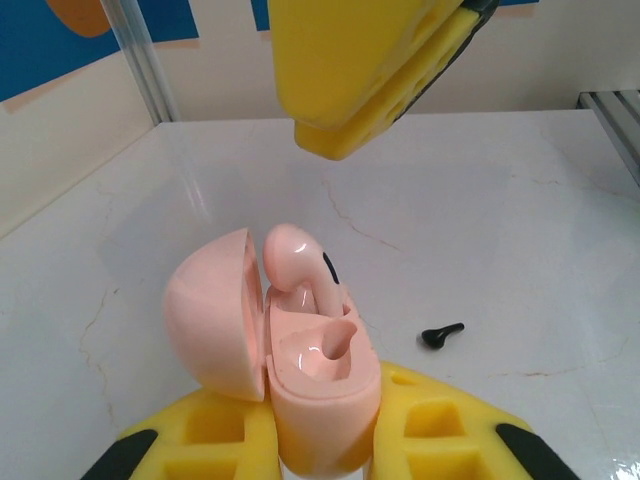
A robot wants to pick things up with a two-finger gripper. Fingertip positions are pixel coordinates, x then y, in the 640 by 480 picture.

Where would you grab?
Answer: [[436, 319], [455, 359]]

